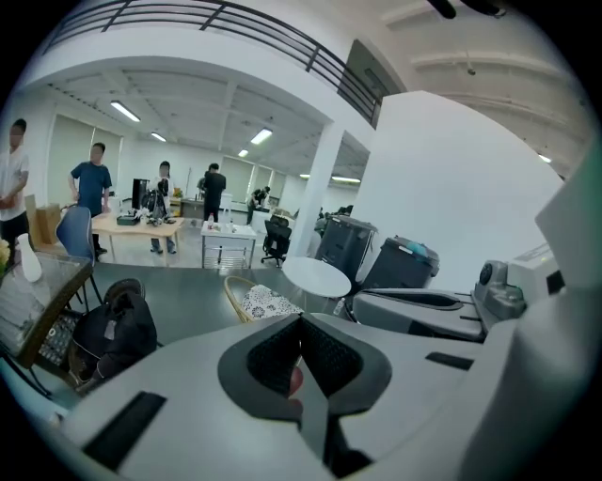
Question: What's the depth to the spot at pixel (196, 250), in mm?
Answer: 2518 millimetres

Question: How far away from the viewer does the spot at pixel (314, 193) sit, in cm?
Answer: 200.2 centimetres

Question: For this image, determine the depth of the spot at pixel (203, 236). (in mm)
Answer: 1535 millimetres

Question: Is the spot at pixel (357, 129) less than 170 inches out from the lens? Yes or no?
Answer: yes

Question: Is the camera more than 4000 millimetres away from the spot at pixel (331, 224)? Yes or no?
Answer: no

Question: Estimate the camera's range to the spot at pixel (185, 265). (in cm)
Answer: 198.6 centimetres

